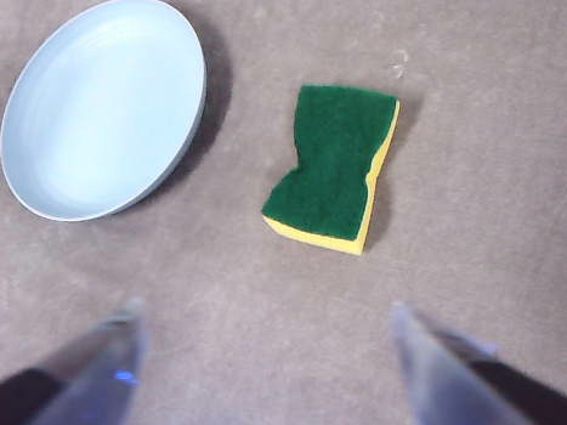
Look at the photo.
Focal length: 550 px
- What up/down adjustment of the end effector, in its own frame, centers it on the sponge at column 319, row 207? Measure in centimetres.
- 4.7 centimetres down
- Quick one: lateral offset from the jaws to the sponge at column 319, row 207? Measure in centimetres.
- 3.0 centimetres right
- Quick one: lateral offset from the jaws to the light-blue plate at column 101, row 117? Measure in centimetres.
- 14.5 centimetres left
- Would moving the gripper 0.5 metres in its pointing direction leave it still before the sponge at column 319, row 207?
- nope
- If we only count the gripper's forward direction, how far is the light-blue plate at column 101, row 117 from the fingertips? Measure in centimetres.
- approximately 35.1 centimetres
